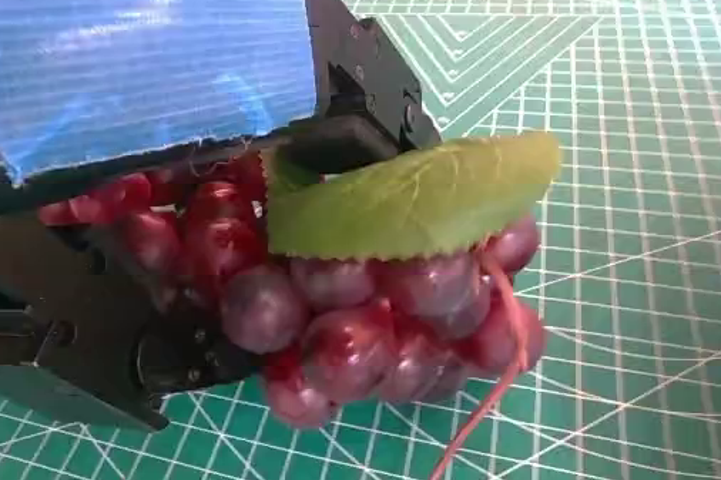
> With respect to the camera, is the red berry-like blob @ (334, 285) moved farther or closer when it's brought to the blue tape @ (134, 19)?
closer
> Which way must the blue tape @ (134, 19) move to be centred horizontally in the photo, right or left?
right
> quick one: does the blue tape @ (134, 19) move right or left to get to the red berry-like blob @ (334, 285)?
right
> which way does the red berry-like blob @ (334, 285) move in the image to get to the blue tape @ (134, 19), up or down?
up
